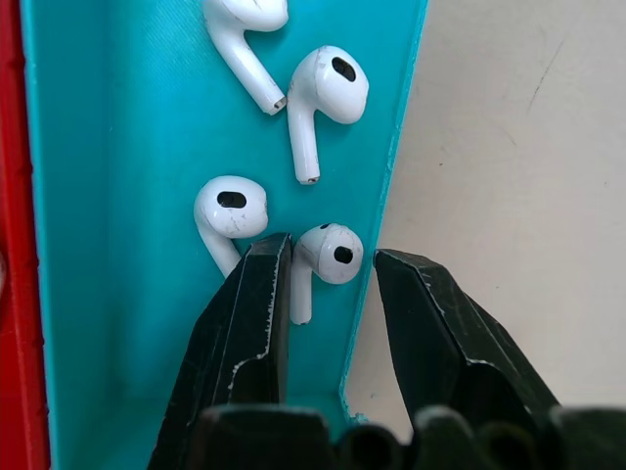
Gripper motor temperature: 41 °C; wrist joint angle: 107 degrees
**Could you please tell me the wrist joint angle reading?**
107 degrees

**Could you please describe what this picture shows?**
A black two-fingered gripper is positioned over the edge of a teal tray holding four white wireless earbuds, with a pale surface to the right and a red object along the left edge.

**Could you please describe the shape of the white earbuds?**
Each one has a rounded head with a straight, narrow stem extending from it.

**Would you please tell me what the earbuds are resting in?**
A teal blue tray

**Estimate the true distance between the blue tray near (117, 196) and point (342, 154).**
0.057 m

